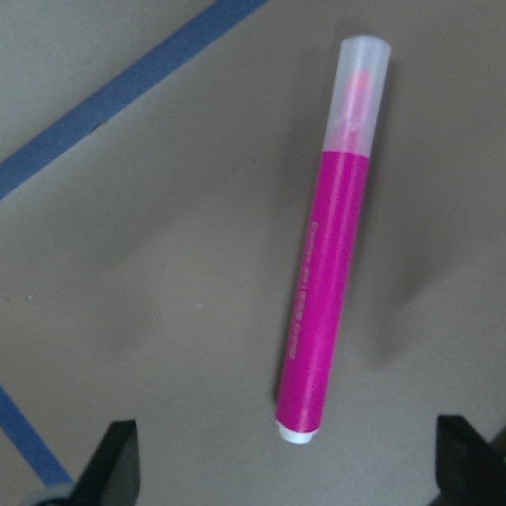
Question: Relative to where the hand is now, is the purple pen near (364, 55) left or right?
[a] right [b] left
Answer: a

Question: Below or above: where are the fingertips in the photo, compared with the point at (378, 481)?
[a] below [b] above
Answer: b

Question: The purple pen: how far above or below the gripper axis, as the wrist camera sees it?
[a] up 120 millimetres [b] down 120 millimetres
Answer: a

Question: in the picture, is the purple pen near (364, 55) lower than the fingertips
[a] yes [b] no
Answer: b

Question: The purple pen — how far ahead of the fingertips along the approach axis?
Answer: 8 millimetres.

